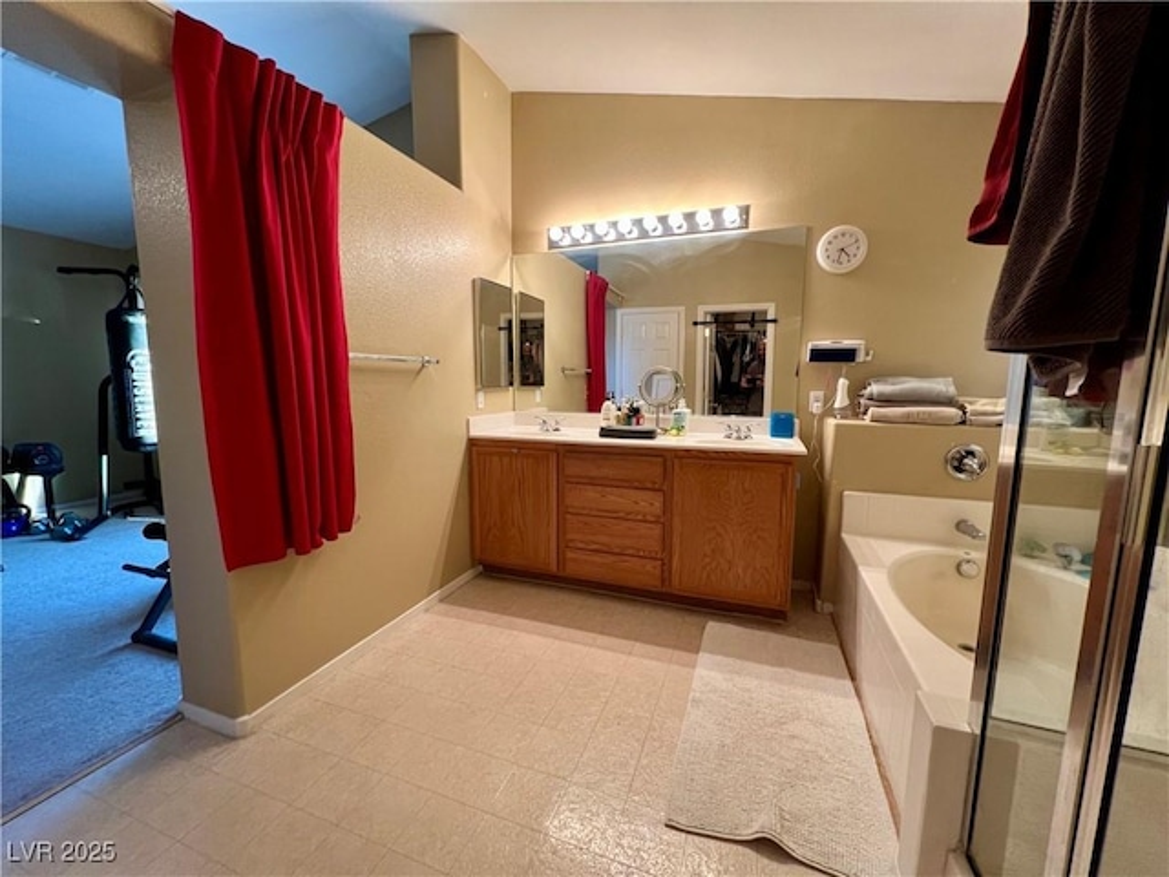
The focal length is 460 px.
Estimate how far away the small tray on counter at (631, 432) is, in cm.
249.2
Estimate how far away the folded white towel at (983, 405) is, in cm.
200.1
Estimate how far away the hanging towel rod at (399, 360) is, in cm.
193.3
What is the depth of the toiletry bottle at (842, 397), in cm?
226.2
